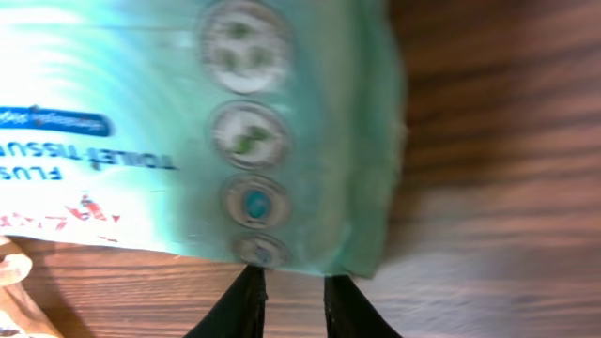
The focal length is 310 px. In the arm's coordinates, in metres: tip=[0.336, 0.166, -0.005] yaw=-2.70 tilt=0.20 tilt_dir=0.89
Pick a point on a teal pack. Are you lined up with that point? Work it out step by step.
Teal pack: pixel (201, 134)
Going straight down, the gripper lands at: (299, 269)
Gap right in the image ≈ -0.022 m
Gap up in the image ≈ 0.049 m
Image right, in the arm's axes = (cos(yaw), sin(yaw)) = (cos(-2.70), sin(-2.70)) = (-0.904, -0.427)
Image up, in the arm's axes = (-sin(yaw), cos(yaw)) = (0.427, -0.904)
Move = gap right × image right + gap up × image up = -0.022 × (-0.904, -0.427) + 0.049 × (0.427, -0.904) = (0.041, -0.035) m
New position = tip + move = (0.336, 0.166) + (0.041, -0.035) = (0.377, 0.131) m
Length of the move = √(0.041² + (-0.035)²) = 0.054 m
Lined up (within 0.02 m)? 0.054 ≥ 0.02, so no
